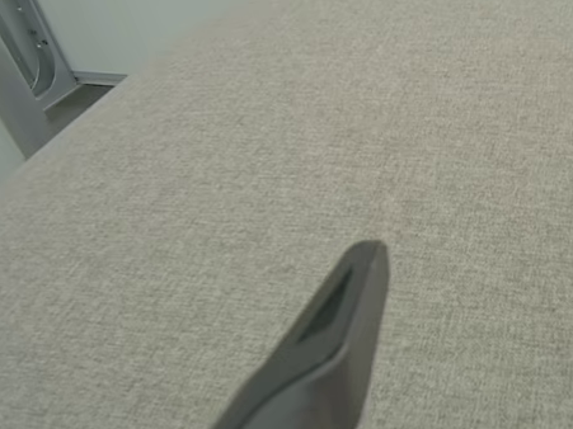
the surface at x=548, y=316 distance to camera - 6.8 inches
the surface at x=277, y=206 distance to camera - 9.7 inches
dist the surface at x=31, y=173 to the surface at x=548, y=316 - 10.1 inches
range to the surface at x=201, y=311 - 8.6 inches
